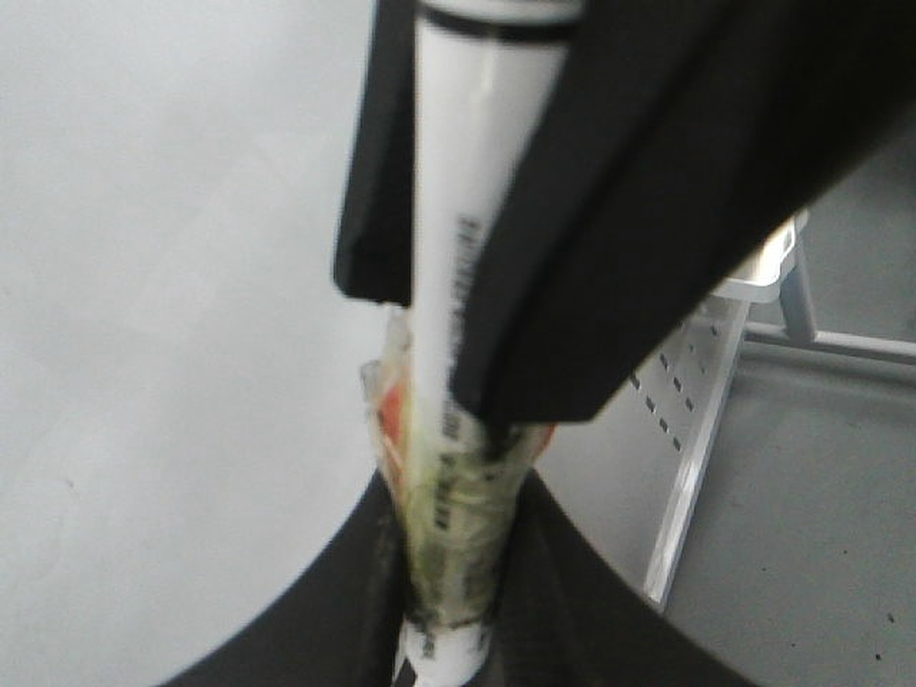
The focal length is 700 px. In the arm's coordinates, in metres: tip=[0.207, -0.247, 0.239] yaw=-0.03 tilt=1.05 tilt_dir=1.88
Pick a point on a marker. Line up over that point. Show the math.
Marker: at (491, 56)
Spot straight below the gripper: (456, 515)
Offset right in the image ≈ 0.040 m
Offset up in the image ≈ 0.009 m
Image right, in the arm's axes = (cos(yaw), sin(yaw)) = (cos(-0.03), sin(-0.03)) = (1.000, -0.030)
Image up, in the arm's axes = (-sin(yaw), cos(yaw)) = (0.030, 1.000)
Move = offset right × image right + offset up × image up = 0.040 × (1.000, -0.030) + 0.009 × (0.030, 1.000) = (0.040, 0.008) m
New position = tip + move = (0.207, -0.247) + (0.040, 0.008) = (0.247, -0.239) m
Length of the move = √(0.040² + 0.008²) = 0.041 m
Lined up before moving (within 0.02 m)? 0.041 ≥ 0.02, so no
